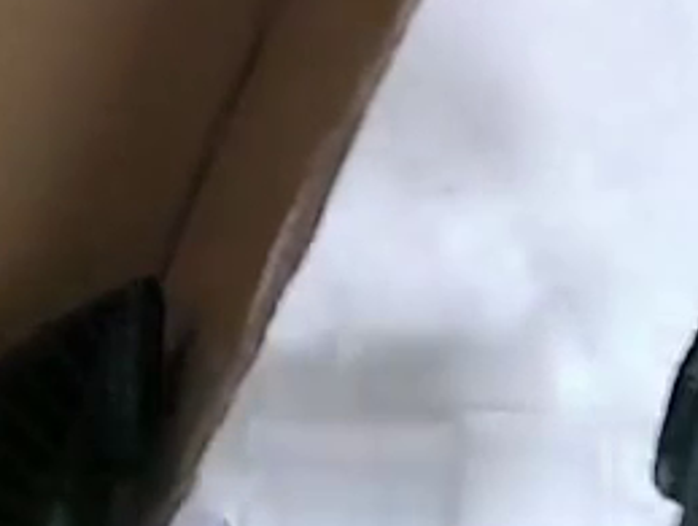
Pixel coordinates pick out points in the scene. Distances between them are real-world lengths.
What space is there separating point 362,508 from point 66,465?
6.4cm

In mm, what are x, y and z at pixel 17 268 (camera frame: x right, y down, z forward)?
(-41, 1, 147)

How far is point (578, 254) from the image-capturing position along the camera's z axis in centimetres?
15.1

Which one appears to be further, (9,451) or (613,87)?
(613,87)

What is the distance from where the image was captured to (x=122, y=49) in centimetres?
14.0

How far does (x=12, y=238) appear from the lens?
14.6cm

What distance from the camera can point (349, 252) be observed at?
150 millimetres

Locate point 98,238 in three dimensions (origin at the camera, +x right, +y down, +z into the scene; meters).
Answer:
(-0.031, -0.003, 0.147)

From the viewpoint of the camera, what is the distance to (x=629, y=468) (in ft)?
0.528

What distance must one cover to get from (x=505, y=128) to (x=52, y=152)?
0.177ft

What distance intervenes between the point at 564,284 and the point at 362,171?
0.029m

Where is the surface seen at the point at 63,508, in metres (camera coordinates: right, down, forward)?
(-0.024, 0.021, 0.102)

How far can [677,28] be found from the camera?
143 mm

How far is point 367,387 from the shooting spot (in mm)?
156

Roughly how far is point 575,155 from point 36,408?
7.1 centimetres

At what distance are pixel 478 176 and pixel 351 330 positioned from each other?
25 millimetres

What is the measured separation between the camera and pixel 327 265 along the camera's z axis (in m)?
0.151

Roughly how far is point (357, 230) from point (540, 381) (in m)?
0.031

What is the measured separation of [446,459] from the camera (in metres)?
0.160
